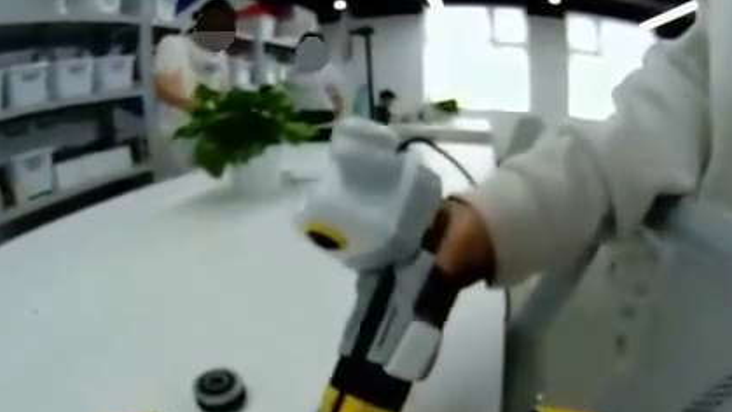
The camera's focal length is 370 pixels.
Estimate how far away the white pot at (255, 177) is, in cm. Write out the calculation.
Physical size ≈ 13.2 cm
Edge pixels: (231, 171), (282, 171)
Apparent size = 282 − 231 = 51 px
Depth = focal length × physical size ÷ apparent size = 370 × 13.2 ÷ 51 = 95.8 cm
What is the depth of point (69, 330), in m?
0.367
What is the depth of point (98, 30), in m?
1.823
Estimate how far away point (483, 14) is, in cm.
429.5
